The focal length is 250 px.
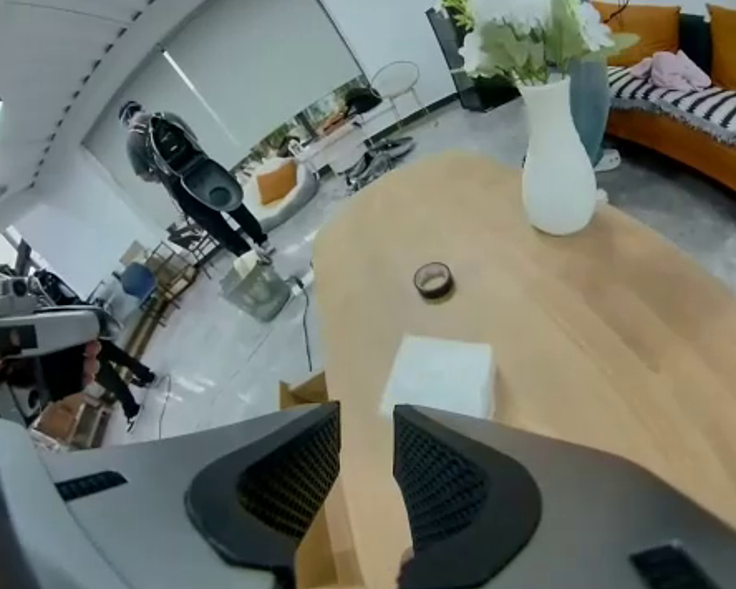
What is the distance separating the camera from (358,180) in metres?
1.834

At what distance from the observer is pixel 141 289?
94.32 inches

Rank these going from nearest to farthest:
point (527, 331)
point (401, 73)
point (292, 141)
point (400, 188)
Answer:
point (527, 331) < point (400, 188) < point (401, 73) < point (292, 141)

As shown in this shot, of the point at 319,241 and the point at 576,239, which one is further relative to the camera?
the point at 319,241

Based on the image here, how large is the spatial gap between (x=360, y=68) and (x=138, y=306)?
3.887 m

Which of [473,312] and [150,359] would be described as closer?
[473,312]

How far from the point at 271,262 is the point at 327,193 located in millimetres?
1321

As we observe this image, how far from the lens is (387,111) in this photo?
2503 millimetres

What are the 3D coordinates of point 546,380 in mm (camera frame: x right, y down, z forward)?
(175, 87, 211)

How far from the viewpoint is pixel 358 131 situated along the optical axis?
2.477 metres

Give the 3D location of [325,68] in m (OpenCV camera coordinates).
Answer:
(-0.484, -2.575, 2.232)

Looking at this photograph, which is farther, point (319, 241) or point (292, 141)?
point (292, 141)

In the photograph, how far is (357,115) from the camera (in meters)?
2.455

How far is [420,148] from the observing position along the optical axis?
1966 mm

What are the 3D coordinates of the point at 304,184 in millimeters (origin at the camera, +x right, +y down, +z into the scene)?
(-663, -1132, 2411)

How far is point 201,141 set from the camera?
2414 millimetres

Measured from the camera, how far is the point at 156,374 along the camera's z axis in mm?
1880

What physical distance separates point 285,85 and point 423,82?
159.8 cm

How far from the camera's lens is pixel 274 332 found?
51.97 inches

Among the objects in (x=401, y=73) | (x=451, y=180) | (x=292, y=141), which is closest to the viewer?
(x=451, y=180)

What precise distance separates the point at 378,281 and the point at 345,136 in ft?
8.607

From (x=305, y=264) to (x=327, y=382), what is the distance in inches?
52.68

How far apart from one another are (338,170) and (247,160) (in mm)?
1292
